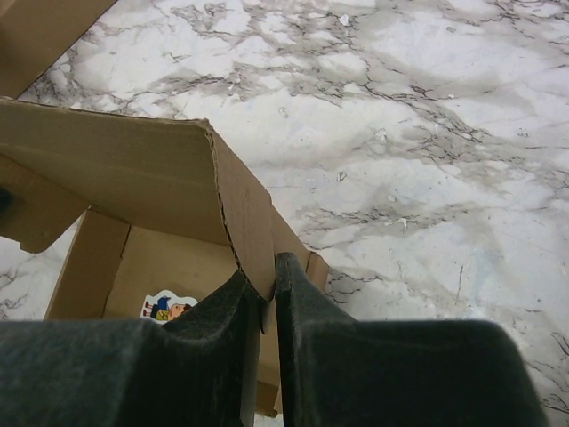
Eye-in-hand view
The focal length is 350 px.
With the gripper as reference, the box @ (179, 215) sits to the left.
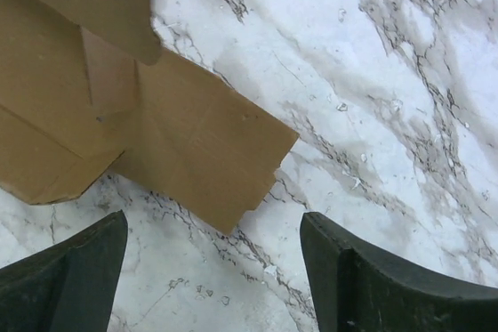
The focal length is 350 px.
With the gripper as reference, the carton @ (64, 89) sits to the left.
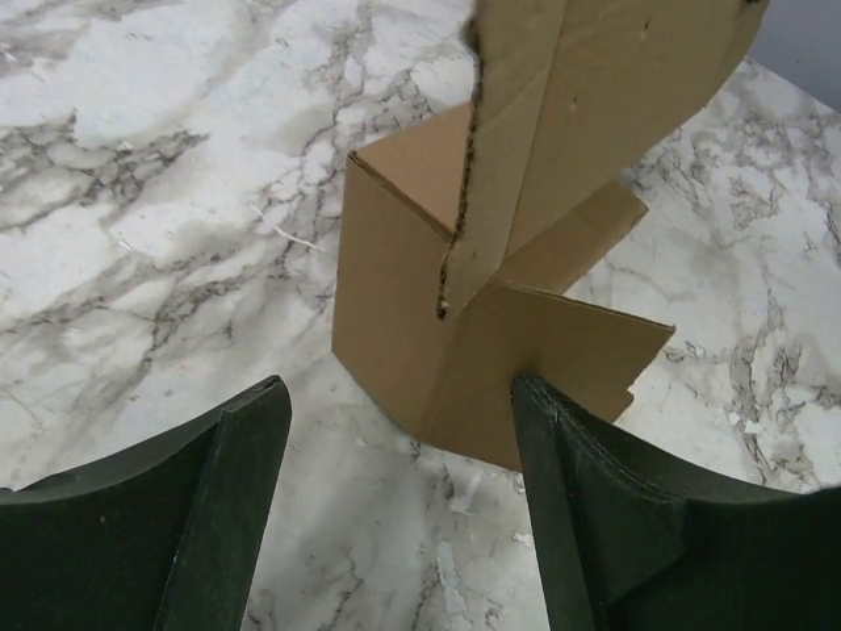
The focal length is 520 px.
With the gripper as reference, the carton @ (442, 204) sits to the right.
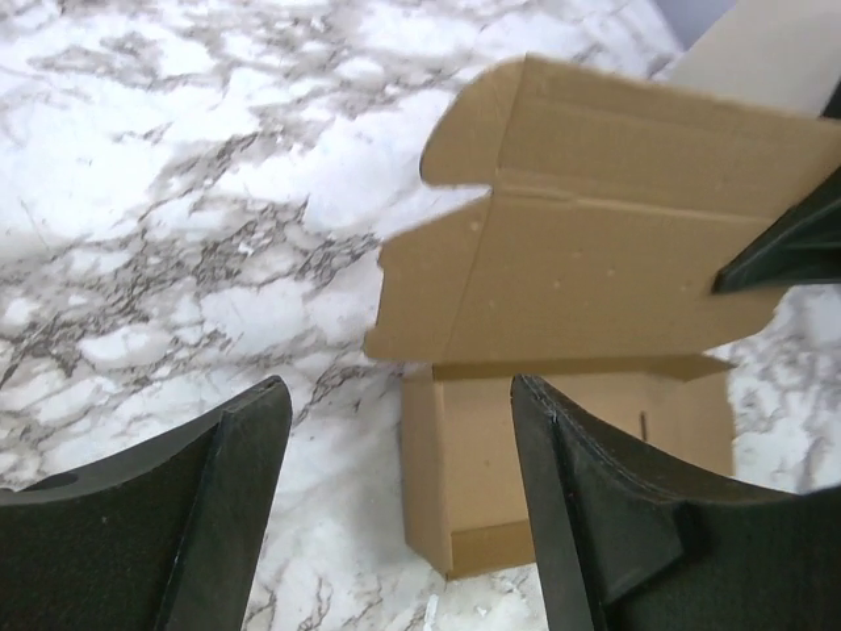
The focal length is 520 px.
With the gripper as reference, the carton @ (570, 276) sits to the right.
